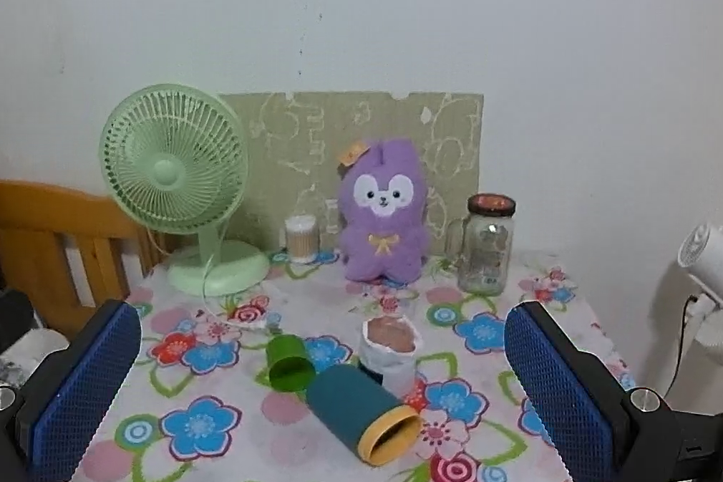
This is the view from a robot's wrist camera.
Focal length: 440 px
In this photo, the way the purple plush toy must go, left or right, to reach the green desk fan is left.
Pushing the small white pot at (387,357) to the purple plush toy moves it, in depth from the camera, farther
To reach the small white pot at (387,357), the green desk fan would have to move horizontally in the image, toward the right.
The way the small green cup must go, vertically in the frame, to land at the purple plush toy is up.
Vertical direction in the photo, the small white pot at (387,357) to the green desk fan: up.
